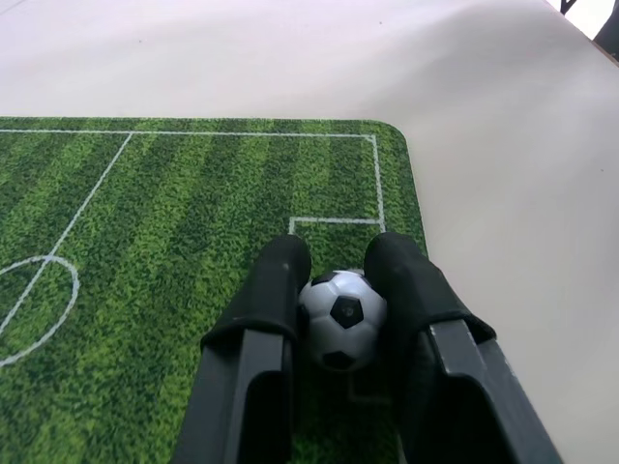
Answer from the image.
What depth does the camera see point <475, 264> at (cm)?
11.6 cm

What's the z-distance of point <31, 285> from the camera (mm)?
110 mm

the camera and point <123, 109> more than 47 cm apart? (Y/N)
N

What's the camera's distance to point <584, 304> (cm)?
10.6 cm

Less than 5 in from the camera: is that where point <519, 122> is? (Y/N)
N

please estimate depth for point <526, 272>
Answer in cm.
11.4 cm

